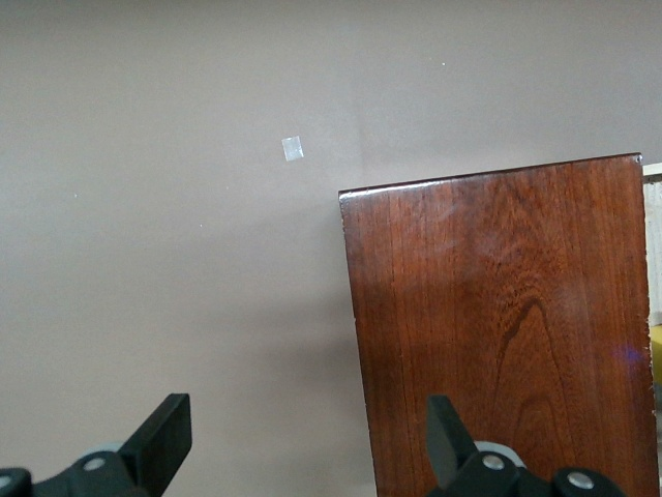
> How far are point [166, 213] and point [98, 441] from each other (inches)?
14.1 inches
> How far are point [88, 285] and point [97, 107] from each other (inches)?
9.7 inches
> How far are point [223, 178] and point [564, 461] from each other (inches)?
19.7 inches
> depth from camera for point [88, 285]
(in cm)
56.8 centimetres
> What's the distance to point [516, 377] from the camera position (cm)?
35.4 centimetres
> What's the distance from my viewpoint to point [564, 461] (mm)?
363 millimetres
